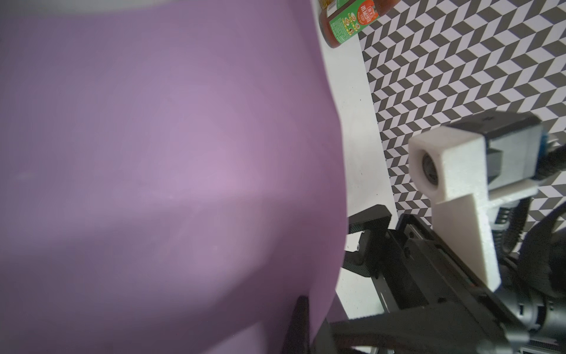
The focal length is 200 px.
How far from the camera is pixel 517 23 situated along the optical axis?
1.261ft

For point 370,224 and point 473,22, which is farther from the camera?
point 473,22

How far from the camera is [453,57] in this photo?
0.45 m

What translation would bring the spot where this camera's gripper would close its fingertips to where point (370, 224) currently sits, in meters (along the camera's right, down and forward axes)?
(0.059, -0.021, 0.071)

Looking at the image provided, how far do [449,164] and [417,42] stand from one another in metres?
0.53

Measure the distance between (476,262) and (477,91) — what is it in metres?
0.50

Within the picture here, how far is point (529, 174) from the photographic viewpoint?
100 millimetres

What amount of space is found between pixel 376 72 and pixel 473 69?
208 mm

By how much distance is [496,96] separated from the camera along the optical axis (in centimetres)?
42.7

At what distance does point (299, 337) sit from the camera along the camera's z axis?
0.07 m

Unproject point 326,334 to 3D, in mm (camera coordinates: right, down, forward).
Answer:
(9, 47, 66)

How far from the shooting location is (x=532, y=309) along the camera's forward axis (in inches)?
4.96

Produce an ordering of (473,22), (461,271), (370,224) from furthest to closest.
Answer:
(473,22) > (370,224) > (461,271)

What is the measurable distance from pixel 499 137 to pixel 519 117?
0.056 feet

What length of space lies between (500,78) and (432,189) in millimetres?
511

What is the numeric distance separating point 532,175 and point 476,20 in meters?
0.51

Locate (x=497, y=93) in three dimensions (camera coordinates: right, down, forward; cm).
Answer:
(42.4, -18.9, 42.5)

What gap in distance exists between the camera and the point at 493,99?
43.1 cm

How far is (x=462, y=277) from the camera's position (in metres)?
0.11

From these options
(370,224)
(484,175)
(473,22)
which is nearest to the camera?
(484,175)

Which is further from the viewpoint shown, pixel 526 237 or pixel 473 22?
pixel 473 22

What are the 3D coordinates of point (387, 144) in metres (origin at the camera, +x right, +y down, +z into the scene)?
(0.255, -0.113, 0.577)

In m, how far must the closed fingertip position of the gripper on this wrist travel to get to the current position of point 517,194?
0.12

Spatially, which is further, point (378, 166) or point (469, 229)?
point (378, 166)

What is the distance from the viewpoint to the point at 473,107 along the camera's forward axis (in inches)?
17.81
